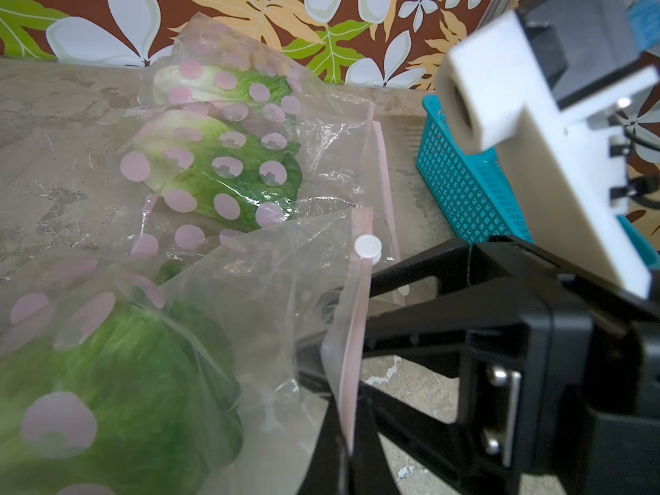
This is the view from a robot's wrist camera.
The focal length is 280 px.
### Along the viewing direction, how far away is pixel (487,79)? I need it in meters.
0.076

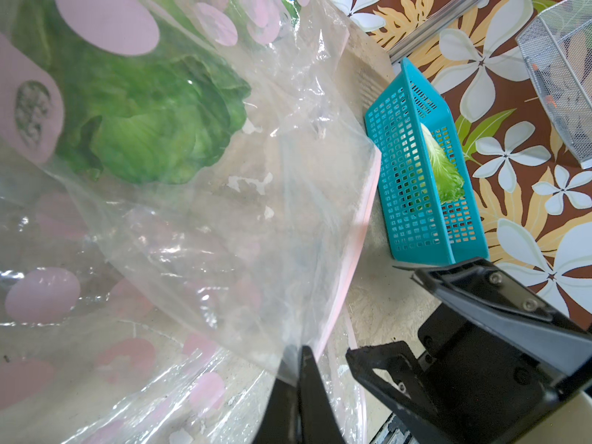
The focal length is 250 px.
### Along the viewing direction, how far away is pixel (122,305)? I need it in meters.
0.174

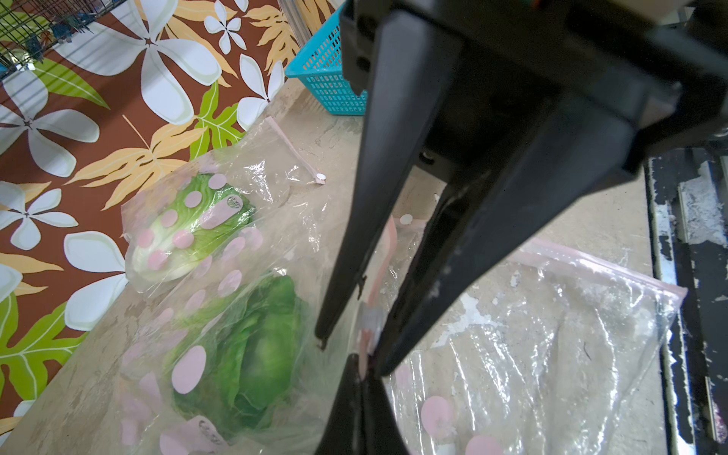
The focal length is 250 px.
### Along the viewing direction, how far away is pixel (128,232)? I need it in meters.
0.382

